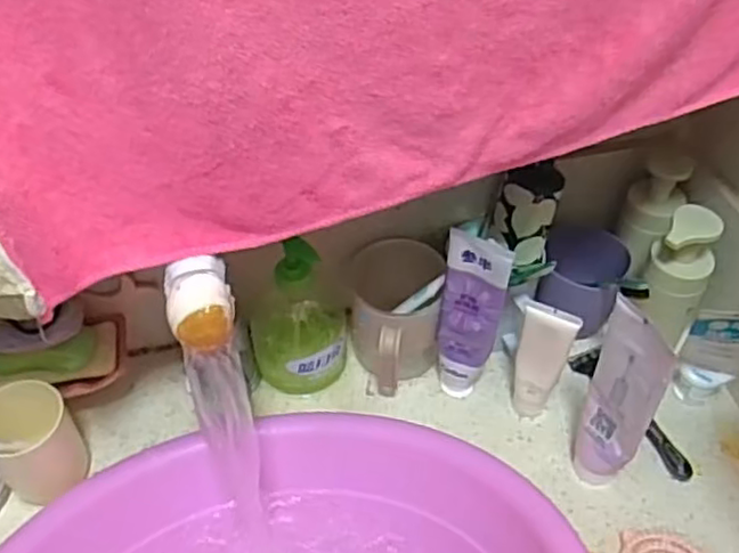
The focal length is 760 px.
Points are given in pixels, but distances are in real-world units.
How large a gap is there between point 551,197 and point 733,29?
207mm

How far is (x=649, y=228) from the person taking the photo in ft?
2.222

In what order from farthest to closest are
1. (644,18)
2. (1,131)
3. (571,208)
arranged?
1. (571,208)
2. (644,18)
3. (1,131)

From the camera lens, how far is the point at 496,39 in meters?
0.412

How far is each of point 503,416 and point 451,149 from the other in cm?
30.5

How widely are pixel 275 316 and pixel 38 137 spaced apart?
30.4 cm

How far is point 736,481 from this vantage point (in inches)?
25.26

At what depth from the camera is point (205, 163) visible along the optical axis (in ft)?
1.371

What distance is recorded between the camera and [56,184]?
42.6cm

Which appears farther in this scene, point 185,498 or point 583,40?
point 185,498

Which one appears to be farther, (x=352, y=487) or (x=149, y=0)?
(x=352, y=487)

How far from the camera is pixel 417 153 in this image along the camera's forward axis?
1.508ft

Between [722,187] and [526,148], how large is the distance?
0.919 ft

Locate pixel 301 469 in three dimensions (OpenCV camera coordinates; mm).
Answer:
(-59, 166, 656)

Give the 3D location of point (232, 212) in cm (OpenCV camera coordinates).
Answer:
(-8.3, -3.9, 45.5)

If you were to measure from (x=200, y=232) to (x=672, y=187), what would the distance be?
44.0cm

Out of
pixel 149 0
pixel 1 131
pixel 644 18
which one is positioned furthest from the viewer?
pixel 644 18

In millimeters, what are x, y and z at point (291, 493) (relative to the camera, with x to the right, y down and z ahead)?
(-67, 186, 654)

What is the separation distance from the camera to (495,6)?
396 millimetres

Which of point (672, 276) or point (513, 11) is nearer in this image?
point (513, 11)

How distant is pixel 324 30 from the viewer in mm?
382

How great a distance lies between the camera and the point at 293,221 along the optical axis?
1.532 ft

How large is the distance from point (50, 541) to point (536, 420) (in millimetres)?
406
